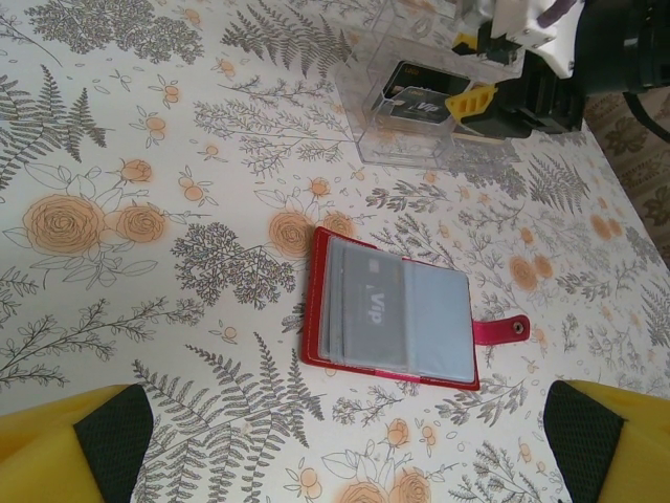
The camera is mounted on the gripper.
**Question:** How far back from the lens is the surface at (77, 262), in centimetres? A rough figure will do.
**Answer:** about 23 centimetres

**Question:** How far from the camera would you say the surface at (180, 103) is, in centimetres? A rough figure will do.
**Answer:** about 31 centimetres

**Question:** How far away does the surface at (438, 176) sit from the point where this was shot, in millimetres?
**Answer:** about 430 millimetres

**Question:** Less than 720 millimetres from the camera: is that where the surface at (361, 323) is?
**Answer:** yes

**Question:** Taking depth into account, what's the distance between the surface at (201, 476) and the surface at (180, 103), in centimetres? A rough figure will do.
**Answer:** about 26 centimetres

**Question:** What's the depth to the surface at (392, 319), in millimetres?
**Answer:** about 311 millimetres

